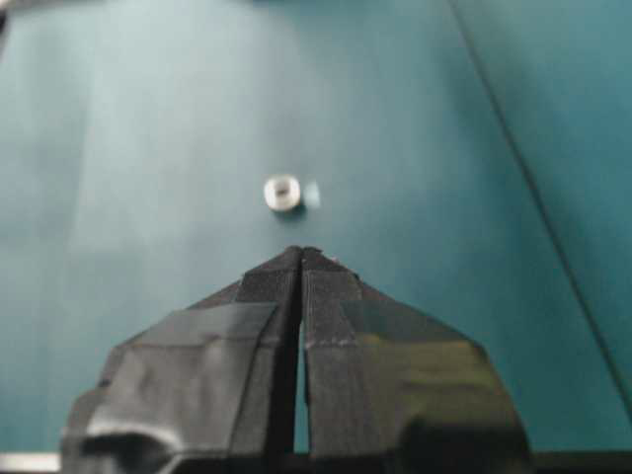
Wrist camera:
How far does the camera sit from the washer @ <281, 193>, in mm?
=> About 471 mm
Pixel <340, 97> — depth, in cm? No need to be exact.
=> About 53 cm
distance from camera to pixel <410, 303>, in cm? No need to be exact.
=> About 40 cm
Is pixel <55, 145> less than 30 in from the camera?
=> Yep
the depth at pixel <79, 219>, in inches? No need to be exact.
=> About 19 in
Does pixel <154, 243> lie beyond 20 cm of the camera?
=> Yep
